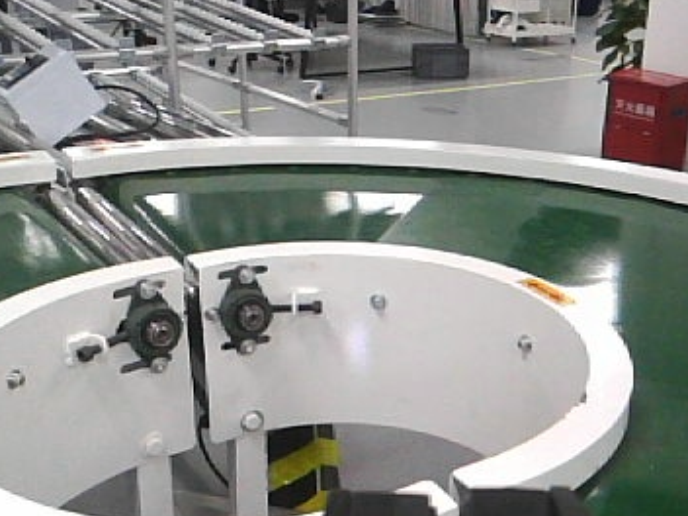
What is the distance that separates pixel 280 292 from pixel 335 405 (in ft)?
0.507

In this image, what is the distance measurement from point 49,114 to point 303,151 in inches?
20.90

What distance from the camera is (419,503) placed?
0.113 m

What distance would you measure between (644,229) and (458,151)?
1.227 ft

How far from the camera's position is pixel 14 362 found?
3.055 ft

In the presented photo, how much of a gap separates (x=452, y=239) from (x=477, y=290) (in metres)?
0.222

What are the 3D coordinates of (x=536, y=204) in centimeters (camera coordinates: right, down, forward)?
(28.1, -7.9, 139.0)

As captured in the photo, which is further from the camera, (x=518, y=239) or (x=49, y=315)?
(x=518, y=239)

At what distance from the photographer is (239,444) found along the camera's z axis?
114.4cm

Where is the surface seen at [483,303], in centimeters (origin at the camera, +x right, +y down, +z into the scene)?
(15.2, 5.0, 103.8)

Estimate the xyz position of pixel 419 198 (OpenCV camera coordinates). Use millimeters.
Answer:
(111, -88, 1422)

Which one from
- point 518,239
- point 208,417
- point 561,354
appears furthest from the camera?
point 518,239

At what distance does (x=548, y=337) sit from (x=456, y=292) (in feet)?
0.467

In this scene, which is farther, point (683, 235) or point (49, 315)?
point (683, 235)

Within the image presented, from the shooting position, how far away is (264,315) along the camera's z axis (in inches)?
43.01

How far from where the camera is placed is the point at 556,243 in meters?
1.236

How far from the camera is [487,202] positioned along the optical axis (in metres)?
1.401

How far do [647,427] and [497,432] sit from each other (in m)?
0.242

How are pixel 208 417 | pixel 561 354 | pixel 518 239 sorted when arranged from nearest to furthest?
pixel 561 354
pixel 208 417
pixel 518 239

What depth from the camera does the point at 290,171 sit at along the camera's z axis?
5.077 feet

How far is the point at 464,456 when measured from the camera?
41.43 inches

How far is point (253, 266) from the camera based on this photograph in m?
1.091
